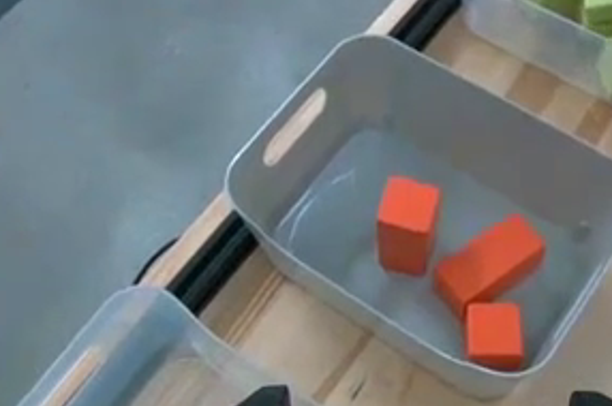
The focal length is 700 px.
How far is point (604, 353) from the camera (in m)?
0.405
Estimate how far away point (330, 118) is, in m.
0.430
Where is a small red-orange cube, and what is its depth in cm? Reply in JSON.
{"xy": [409, 206], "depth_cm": 37.6}
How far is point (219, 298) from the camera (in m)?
0.428
